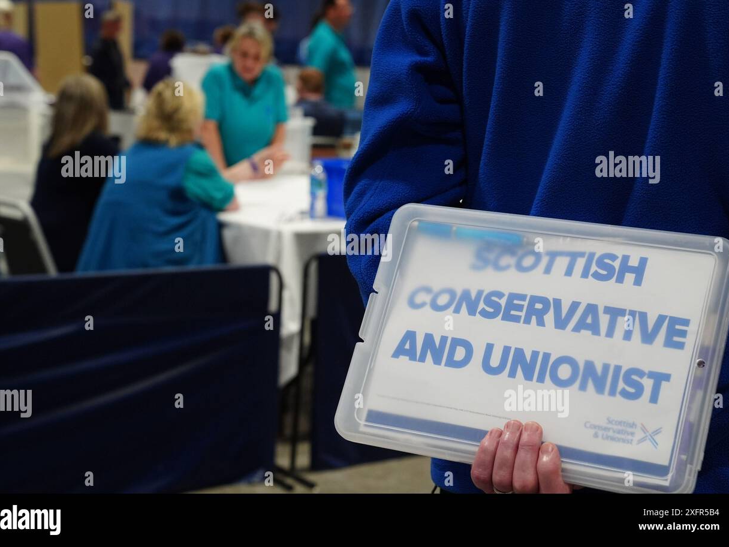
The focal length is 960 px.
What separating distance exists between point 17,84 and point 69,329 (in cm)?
417

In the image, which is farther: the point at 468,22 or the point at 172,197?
the point at 172,197

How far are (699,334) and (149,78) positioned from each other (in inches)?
321

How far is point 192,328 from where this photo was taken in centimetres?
305

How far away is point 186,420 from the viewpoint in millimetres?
3091

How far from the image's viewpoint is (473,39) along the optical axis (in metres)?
1.02

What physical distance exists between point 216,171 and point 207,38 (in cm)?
886

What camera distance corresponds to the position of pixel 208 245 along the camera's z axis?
3.79 metres

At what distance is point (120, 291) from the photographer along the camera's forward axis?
9.36ft

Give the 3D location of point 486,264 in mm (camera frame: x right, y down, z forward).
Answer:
(118, -9, 932)

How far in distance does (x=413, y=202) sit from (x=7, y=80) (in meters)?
6.10

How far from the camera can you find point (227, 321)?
313 centimetres

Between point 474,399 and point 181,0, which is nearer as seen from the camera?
point 474,399

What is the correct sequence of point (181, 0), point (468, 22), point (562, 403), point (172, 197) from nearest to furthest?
point (562, 403), point (468, 22), point (172, 197), point (181, 0)

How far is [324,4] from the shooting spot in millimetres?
7963

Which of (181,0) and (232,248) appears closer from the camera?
(232,248)

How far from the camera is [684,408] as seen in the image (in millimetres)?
826

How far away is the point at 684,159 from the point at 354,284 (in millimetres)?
2508

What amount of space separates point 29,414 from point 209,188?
49.8 inches

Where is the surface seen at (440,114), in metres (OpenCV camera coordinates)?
(0.08, -0.17, 1.05)

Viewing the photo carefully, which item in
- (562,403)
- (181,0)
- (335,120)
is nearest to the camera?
(562,403)

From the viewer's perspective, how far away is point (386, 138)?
105 centimetres

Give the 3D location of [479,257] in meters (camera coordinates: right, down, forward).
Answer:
(0.11, -0.02, 0.94)
